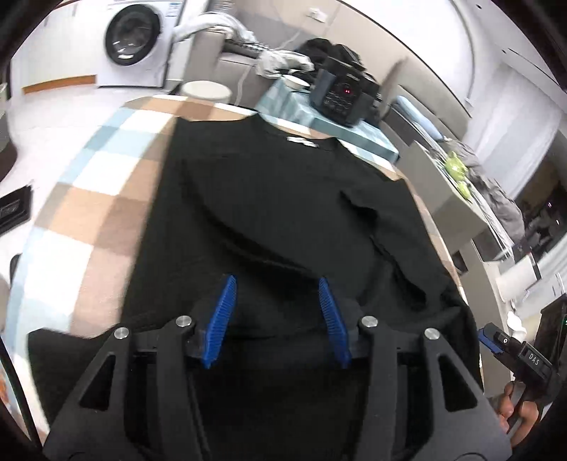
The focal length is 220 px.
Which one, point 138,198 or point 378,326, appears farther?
point 138,198

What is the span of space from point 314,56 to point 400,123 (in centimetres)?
135.5

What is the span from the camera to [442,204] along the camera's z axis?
0.675 m

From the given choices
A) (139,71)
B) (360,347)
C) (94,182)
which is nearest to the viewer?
(360,347)

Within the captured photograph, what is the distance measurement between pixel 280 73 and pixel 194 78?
0.604 meters

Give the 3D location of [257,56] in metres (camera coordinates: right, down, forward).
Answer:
(-0.147, -1.266, 1.282)

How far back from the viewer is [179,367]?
50mm

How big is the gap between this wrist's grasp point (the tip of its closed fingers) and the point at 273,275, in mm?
107

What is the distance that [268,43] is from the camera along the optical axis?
5.034 ft

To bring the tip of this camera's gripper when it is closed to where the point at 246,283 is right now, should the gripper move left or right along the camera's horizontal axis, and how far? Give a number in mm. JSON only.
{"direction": "left", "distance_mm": 31}

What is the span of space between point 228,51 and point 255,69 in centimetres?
32.9

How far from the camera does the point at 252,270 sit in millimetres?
228

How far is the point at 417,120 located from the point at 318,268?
283.2 cm

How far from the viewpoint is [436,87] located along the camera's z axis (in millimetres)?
2080

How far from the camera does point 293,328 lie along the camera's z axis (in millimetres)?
205

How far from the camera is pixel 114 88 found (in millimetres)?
1240

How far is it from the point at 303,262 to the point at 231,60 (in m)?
1.527

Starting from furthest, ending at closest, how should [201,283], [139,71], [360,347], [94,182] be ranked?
1. [139,71]
2. [94,182]
3. [201,283]
4. [360,347]

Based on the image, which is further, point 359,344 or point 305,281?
point 305,281

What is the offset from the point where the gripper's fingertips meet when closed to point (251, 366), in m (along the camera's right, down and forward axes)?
(-0.023, 0.093, 0.037)

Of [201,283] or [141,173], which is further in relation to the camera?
[141,173]

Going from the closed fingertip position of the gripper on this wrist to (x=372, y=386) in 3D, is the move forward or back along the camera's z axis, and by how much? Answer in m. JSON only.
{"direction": "back", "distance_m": 0.088}

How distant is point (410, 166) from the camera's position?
918 millimetres

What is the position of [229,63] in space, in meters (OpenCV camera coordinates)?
(-0.319, -1.094, 1.155)

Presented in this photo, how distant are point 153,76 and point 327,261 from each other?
193.3cm

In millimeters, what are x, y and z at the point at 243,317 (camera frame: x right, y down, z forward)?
(-31, 88, 193)

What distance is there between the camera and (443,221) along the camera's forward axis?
70.3 cm
